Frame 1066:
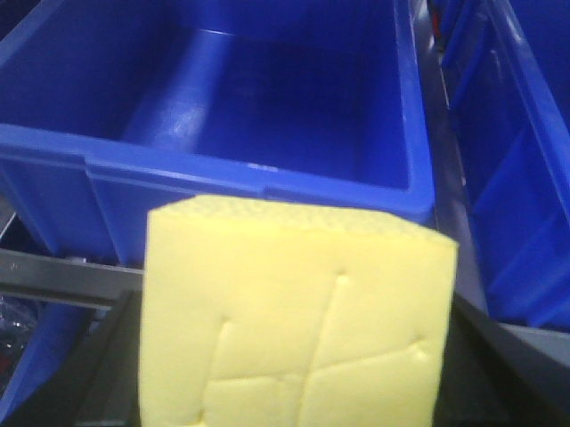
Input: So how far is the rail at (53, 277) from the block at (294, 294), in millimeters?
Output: roughly 423mm
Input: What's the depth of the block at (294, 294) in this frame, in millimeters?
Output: Maybe 79mm.
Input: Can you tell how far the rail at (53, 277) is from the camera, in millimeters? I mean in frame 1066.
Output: 432mm or so.
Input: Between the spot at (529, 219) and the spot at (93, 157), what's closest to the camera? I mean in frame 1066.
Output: The spot at (93, 157), I think.
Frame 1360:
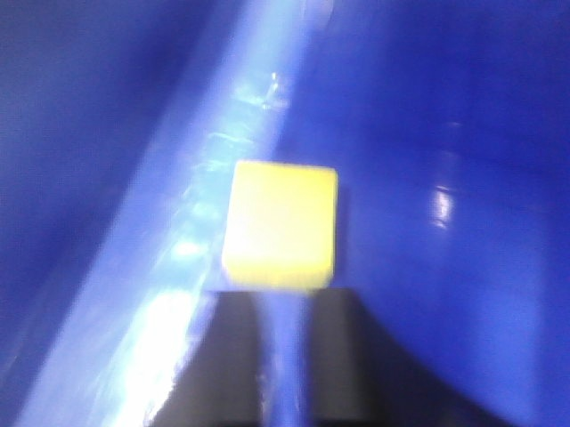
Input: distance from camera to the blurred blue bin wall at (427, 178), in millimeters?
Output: 313mm or so.
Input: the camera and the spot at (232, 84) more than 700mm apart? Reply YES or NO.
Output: NO
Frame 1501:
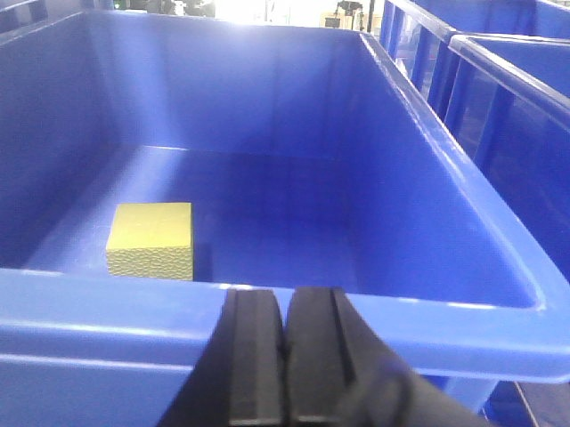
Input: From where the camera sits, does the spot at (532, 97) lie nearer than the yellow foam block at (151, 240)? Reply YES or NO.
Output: NO
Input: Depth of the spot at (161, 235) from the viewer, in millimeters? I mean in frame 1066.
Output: Approximately 78mm.
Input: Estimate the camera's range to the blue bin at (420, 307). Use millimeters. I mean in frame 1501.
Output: Roughly 156mm from the viewpoint.
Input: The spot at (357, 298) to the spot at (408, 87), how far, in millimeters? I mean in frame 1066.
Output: Estimated: 340mm.
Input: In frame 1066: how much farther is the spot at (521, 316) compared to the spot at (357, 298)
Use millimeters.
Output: Roughly 318mm.
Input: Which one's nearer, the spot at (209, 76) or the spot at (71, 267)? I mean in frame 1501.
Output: The spot at (71, 267) is closer to the camera.
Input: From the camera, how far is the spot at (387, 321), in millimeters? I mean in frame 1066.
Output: Close to 82mm.
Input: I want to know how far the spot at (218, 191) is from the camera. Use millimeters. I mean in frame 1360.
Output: The spot at (218, 191) sits about 307mm away.
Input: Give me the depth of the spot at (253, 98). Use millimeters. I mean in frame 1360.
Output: Approximately 344mm.
